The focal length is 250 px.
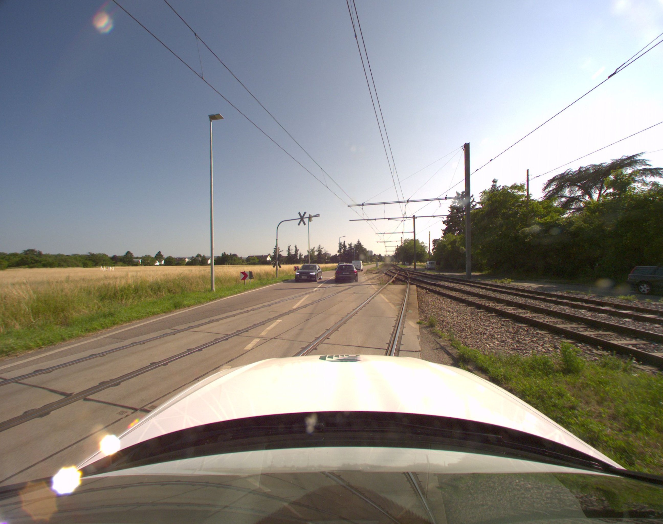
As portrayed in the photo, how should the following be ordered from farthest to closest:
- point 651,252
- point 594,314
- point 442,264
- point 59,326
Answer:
point 442,264 → point 651,252 → point 594,314 → point 59,326

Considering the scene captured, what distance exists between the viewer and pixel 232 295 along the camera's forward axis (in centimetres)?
1137

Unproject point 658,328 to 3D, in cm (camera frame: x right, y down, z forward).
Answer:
(772, 160, 594)

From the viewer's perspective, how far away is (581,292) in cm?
1206

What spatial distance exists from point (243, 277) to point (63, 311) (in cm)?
878

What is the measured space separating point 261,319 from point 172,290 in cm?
619

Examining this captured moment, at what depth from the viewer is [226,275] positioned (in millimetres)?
16077

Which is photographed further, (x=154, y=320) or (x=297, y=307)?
(x=297, y=307)

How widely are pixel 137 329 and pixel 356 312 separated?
5.67 m

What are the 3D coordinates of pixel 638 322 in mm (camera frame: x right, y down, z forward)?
(7955, 1616, 6539)

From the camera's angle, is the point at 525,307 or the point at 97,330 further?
the point at 525,307

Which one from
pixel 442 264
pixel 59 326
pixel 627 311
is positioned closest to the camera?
pixel 59 326

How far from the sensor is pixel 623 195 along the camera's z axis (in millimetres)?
16625

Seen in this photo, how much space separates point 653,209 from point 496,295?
12.4m

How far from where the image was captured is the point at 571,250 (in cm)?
2323

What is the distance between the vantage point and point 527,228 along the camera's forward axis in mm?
24474

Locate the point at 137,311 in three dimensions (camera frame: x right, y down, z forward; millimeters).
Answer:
(-5917, 1509, 7410)

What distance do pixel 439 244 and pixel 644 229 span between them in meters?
34.8

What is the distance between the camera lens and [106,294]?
841 cm

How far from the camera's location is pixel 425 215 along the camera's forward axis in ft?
77.1

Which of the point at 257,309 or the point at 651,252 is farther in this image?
the point at 651,252

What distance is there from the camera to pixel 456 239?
44.7m

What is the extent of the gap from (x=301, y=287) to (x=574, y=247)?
99.0 ft
